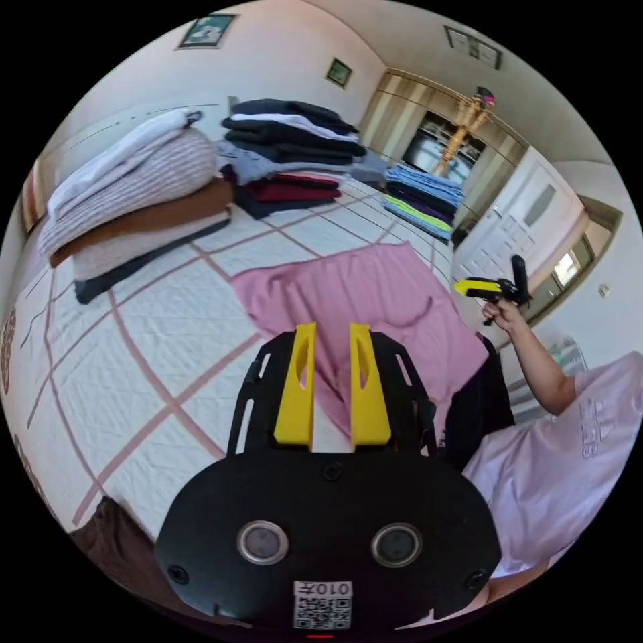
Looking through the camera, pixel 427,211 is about 757 millimeters away.
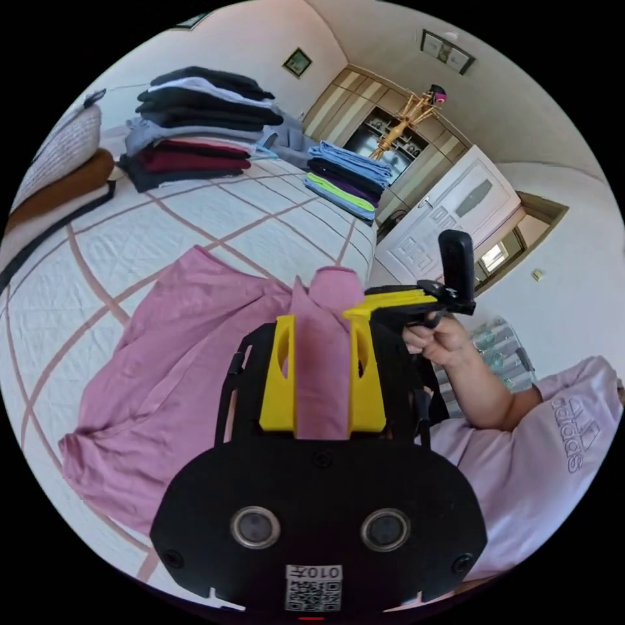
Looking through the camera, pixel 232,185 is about 423 millimeters away.
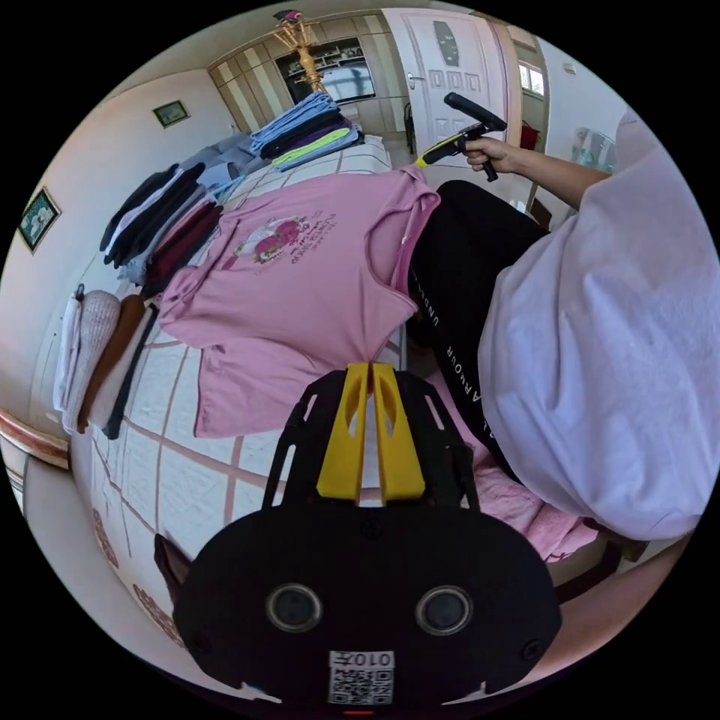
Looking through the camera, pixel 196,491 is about 206 millimeters away.
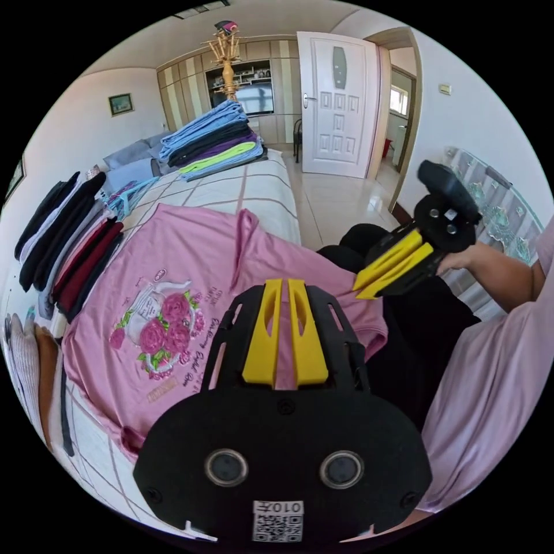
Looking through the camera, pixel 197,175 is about 593 millimeters away.
